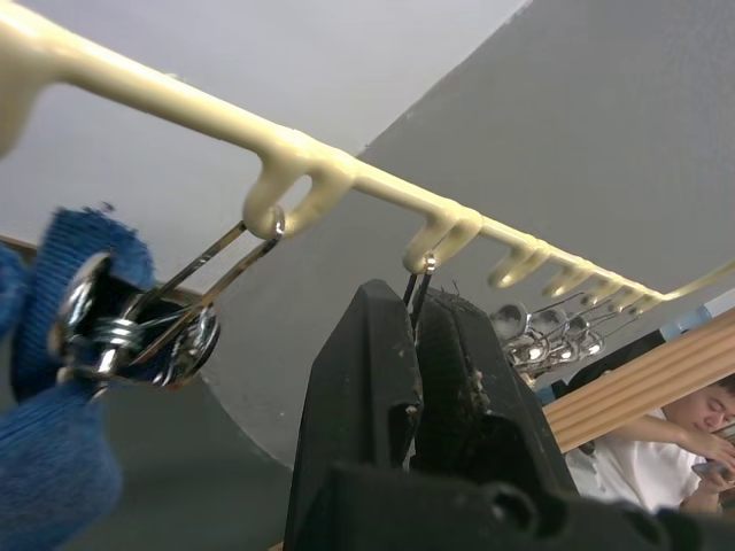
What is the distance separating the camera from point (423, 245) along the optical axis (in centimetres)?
10.0

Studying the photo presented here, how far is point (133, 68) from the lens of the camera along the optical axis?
62 mm

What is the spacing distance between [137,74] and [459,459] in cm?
7.1

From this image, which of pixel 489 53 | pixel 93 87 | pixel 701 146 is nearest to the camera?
pixel 93 87

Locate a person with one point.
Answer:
(703,419)

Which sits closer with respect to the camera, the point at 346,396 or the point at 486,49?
the point at 346,396

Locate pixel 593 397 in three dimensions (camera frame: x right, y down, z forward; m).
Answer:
(0.213, 0.110, 0.418)

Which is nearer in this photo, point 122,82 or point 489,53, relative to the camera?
point 122,82

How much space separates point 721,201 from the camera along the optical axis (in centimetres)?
57.8

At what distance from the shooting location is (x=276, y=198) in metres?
0.083

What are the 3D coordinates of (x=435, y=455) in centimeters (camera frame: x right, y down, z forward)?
(1.1, 2.8, 7.2)

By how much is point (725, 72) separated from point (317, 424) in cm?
73.7

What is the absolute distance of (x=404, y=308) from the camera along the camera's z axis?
0.273ft

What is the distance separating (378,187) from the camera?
0.087 metres

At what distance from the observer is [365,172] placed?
0.084 m

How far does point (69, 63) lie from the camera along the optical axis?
58 mm

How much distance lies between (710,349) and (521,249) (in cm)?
34.1
